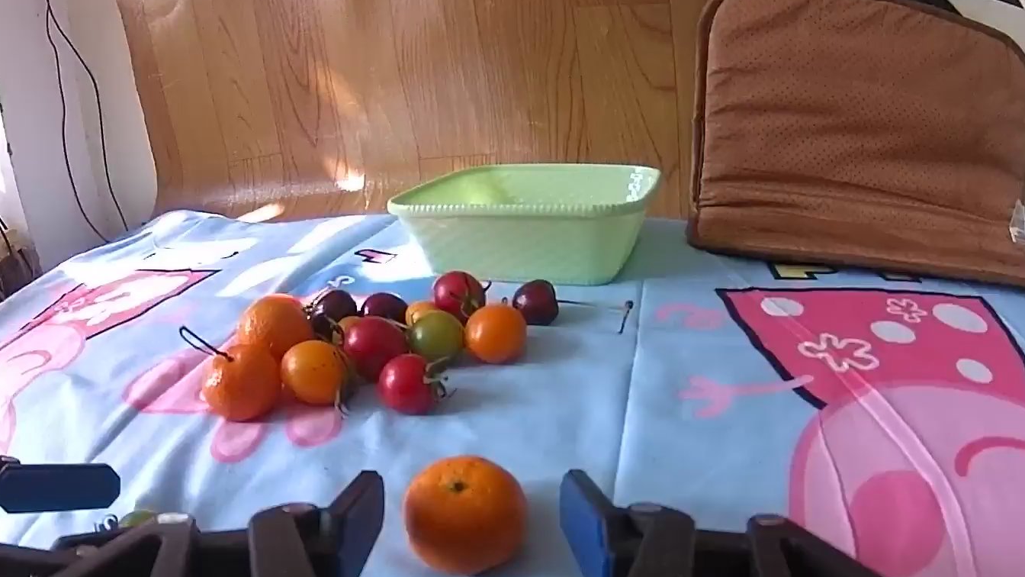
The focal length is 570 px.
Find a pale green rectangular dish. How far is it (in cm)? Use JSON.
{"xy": [557, 222], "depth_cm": 32.2}
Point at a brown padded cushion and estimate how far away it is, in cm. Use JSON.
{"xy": [865, 129], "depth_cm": 39.7}
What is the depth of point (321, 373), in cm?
24.9
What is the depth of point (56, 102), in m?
0.64
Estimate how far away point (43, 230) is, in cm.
66.3
